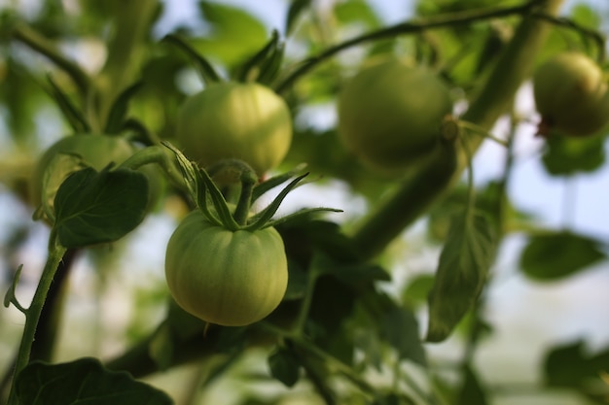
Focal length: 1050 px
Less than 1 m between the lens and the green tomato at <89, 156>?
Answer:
Yep
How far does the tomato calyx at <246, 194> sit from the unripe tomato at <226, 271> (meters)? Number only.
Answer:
0.039
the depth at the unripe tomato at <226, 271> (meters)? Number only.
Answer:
0.472
